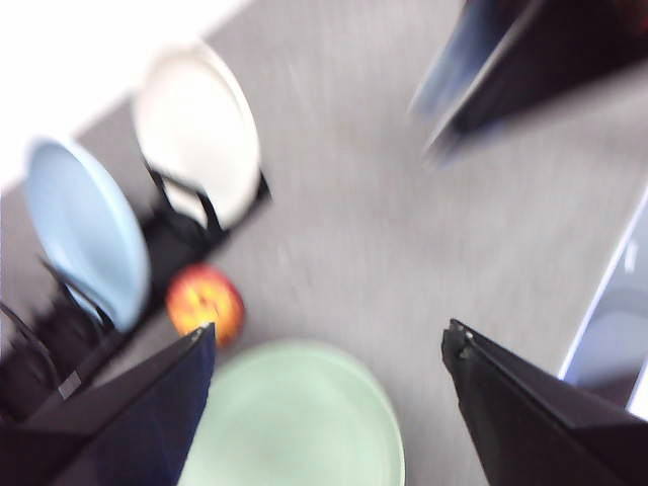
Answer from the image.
Kindly provide the distance between the apple at column 205, row 302 and the plate at column 295, row 419. Use cm.
14

Could you check if the surface at column 108, row 177 is closer to the camera than 50 centimetres? Reply YES or NO.
YES.

Give the depth of the plate at column 295, row 419 relative to the camera. Use cm.
41

Give me the depth of the apple at column 205, row 302. Use cm.
43

Seen from the camera, which is farther off, the surface at column 341, row 452 or the surface at column 394, row 243?
surface at column 394, row 243

Give me the depth of the surface at column 356, row 222. Use cm.
53

